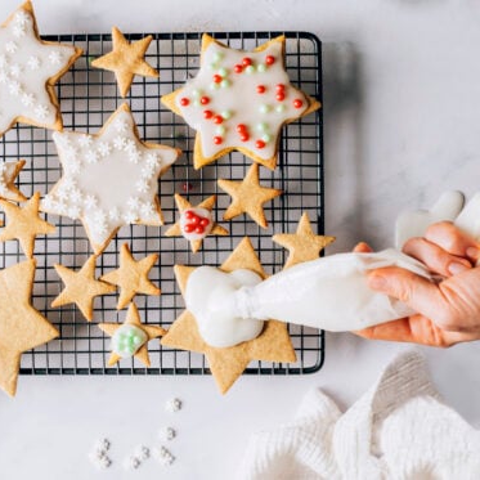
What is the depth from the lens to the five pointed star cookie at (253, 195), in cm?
69.1
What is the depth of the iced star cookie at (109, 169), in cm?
69.3
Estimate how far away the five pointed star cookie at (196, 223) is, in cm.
69.2
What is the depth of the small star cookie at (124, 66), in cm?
69.4
